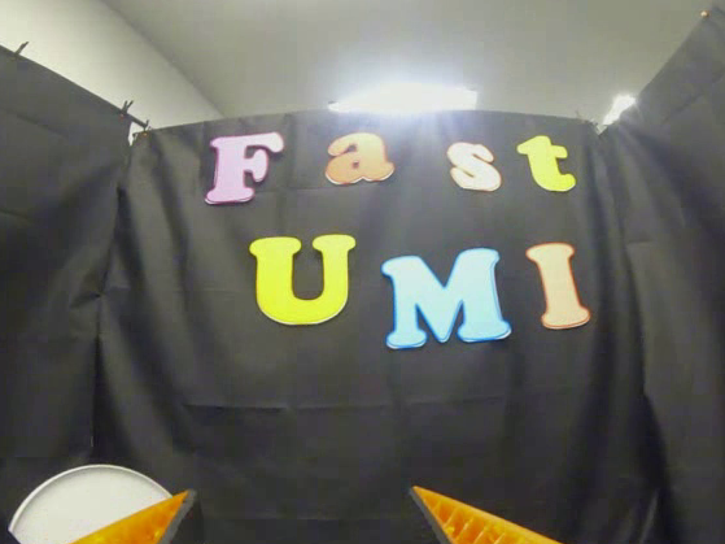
Between the spot at <414, 42> and the spot at <249, 303>, the one that comes first in depth is the spot at <249, 303>.
Between the spot at <598, 70> and the spot at <487, 191>, the one that comes first in depth is the spot at <487, 191>.
Between the spot at <88, 326> and the spot at <46, 429>, the one that comes first in depth is the spot at <46, 429>.
The image puts the spot at <570, 210> at a depth of 4.6 ft.
